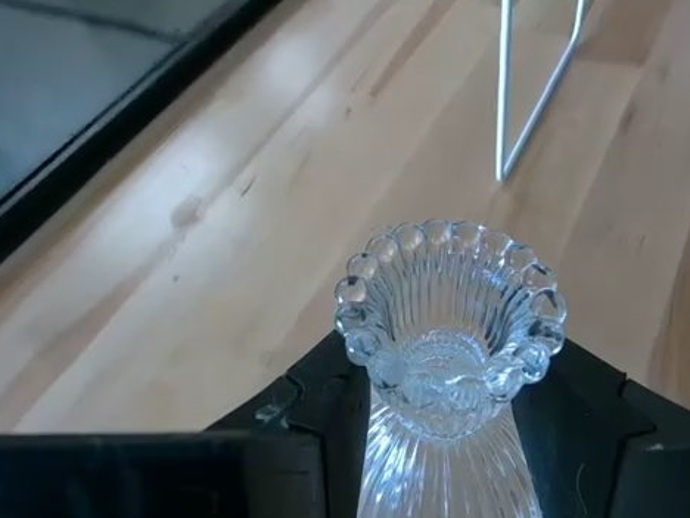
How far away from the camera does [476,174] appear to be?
241 millimetres

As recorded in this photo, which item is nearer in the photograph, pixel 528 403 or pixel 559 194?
pixel 528 403

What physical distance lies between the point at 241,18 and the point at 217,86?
0.073 meters

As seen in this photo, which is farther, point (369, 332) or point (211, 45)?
point (211, 45)

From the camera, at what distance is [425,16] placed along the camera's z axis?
0.337 m

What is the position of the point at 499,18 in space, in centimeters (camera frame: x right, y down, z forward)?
(10.5, -16.3, 31.5)

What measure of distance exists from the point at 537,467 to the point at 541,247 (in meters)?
0.142

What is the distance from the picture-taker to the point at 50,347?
0.832ft

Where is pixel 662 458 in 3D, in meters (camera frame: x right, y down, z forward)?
(0.035, 0.022, 0.049)

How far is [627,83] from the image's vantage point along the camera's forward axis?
25.0 centimetres

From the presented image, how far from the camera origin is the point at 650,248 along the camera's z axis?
7.53 inches

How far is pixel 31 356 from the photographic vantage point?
9.99 inches

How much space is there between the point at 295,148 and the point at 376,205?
74 millimetres

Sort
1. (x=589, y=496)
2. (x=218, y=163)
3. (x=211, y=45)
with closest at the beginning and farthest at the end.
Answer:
(x=589, y=496) < (x=218, y=163) < (x=211, y=45)

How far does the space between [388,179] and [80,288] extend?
0.579 feet

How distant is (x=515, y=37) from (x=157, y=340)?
27.6 centimetres

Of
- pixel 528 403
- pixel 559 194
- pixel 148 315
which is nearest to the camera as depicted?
pixel 528 403

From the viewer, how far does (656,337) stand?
0.171 m

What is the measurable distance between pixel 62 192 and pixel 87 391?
147 millimetres

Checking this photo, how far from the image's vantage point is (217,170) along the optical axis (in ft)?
0.979

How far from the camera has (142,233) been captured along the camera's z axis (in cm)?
28.4

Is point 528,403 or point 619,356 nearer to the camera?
point 528,403

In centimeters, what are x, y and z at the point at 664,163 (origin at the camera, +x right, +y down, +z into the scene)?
(15.3, -4.6, 21.4)
